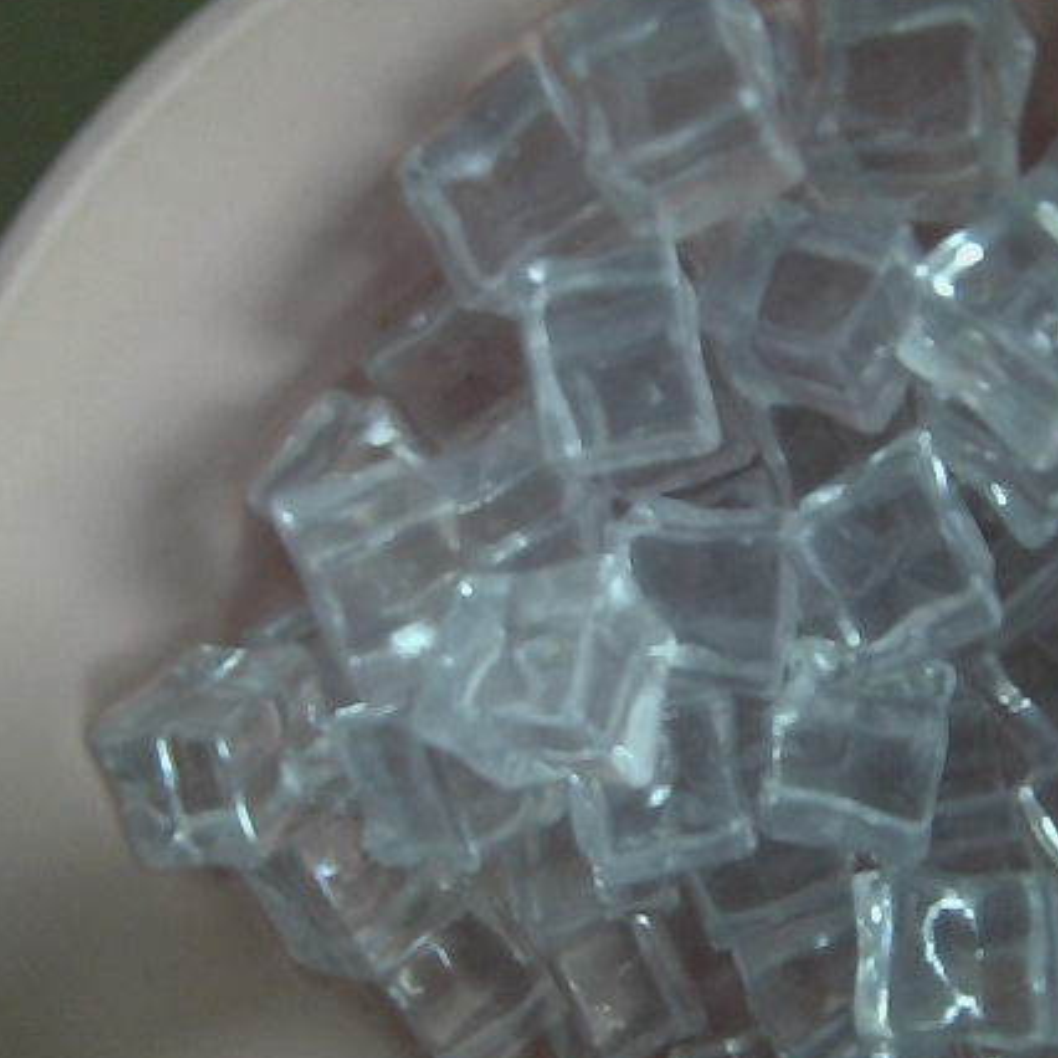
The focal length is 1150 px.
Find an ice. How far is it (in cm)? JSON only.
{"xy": [664, 53], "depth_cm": 12.8}
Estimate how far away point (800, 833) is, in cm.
15.7
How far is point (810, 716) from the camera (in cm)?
15.2
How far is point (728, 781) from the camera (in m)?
0.16
